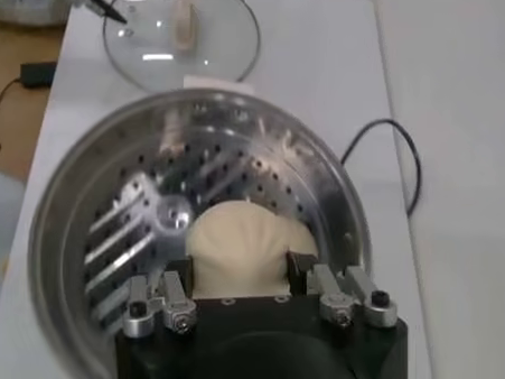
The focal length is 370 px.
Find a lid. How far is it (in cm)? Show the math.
Location: (188, 34)
Edge pixels: (105, 39), (254, 18)
Size in pixels = sqrt((254 - 105)^2 + (39 - 18)^2) = 150 px
Actual size ≈ 27.2 cm
Distance from the camera = focal length * actual size / size in pixels = 370 * 27.2 / 150 = 67.1 cm
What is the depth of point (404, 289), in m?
0.556
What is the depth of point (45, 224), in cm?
31.5
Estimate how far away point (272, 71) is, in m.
0.652
